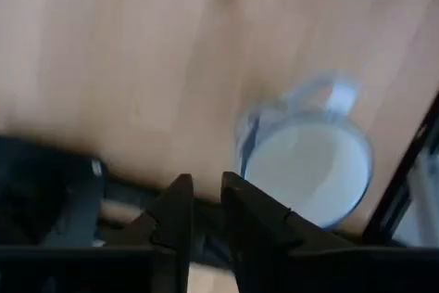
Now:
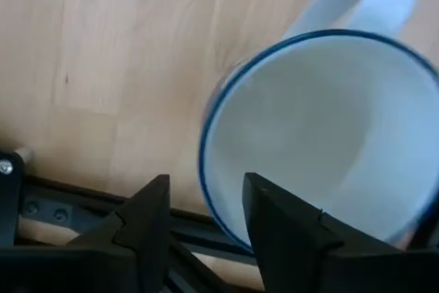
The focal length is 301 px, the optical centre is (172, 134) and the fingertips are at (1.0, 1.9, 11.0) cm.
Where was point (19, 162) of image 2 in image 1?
[105, 166]
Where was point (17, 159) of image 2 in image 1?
[103, 164]
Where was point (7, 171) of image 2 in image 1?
[99, 174]
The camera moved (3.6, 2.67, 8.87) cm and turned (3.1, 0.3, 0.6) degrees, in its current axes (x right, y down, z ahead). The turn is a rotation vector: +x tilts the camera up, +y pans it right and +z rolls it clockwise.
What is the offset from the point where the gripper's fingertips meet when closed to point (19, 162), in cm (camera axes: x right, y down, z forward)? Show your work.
Match in image 1: (105, 166)
Lens distortion: small
Without the rotation = (105, 166) rotated by (-3.1, -0.3, -0.6) degrees = (103, 183)
Shift in x = 103 − 19 = 84 px
Pixels from centre = 103 − 172 = -69 px
Depth = (focal length × move right − pixels from centre × move ahead) ÷ shift = (301 × 3.6 − (-69) × 8.87) ÷ 84 = (1083.6 − (-612.03)) ÷ 84 = 1695.63 ÷ 84 = 20.2 cm
Right of the camera = (x − centre x) × depth ÷ focal length = (19 − 172) × 20.2 ÷ 301 = -10.3 cm
Down from the camera = (y − centre y) × depth ÷ focal length = (162 − 134) × 20.2 ÷ 301 = 1.9 cm
Offset = (right, down, depth) − fingertips = (-10.3, 1.9, 20.2) − (1.0, 1.9, 11.0) = (-11.3, 0.0, 9.2) cm
Between the fingers? no
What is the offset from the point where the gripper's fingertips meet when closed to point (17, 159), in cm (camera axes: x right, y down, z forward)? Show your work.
Match in image 1: (103, 164)
Lens distortion: small
Without the rotation = (103, 164) rotated by (-3.1, -0.3, -0.6) degrees = (101, 181)
Shift in x = 101 − 17 = 84 px
Pixels from centre = 101 − 172 = -71 px
Depth = (focal length × move right − pixels from centre × move ahead) ÷ shift = (301 × 3.6 − (-71) × 8.87) ÷ 84 = (1083.6 − (-629.77)) ÷ 84 = 1713.37 ÷ 84 = 20.4 cm
Right of the camera = (x − centre x) × depth ÷ focal length = (17 − 172) × 20.4 ÷ 301 = -10.5 cm
Down from the camera = (y − centre y) × depth ÷ focal length = (159 − 134) × 20.4 ÷ 301 = 1.7 cm
Offset = (right, down, depth) − fingertips = (-10.5, 1.7, 20.4) − (1.0, 1.9, 11.0) = (-11.5, -0.2, 9.4) cm
Between the fingers? no
